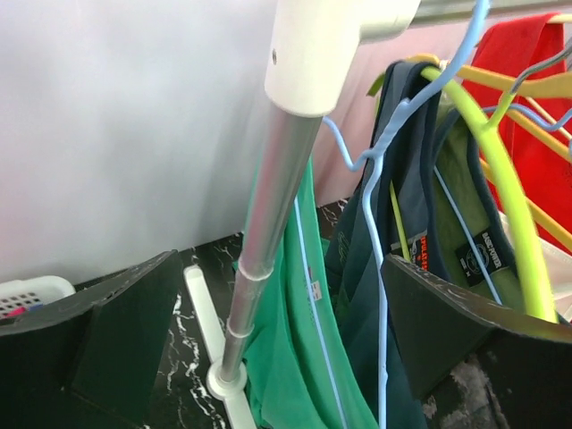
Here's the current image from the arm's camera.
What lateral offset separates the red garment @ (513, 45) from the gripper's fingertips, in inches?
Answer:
10.7 in to the right.
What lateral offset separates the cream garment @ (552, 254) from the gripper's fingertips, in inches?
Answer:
11.0 in to the right.
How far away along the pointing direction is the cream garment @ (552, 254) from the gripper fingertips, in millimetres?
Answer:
125 mm.
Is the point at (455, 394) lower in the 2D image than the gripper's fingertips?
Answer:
Yes.
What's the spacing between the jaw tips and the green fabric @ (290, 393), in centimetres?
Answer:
28.3 cm.
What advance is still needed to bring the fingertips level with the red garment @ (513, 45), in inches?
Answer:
13.6 in.
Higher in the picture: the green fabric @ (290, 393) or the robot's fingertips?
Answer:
The robot's fingertips.
